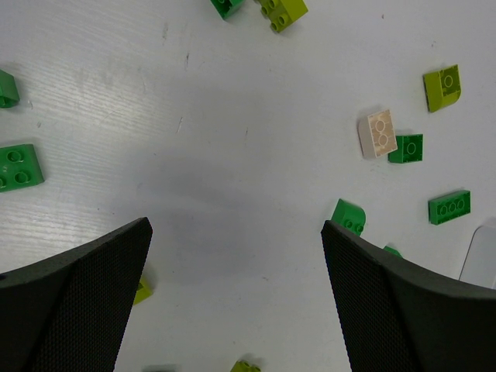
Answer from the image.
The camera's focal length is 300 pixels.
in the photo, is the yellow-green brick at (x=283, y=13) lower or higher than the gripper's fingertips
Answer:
Higher
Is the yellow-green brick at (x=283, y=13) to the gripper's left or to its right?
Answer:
Right
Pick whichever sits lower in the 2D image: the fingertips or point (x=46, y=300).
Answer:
Point (x=46, y=300)
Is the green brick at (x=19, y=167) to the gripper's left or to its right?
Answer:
Left
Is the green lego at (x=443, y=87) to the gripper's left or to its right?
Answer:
Right
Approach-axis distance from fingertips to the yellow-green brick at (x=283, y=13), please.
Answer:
207 mm
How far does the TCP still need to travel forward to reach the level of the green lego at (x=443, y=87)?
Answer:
236 mm
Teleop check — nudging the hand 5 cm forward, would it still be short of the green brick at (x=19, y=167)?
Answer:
Yes
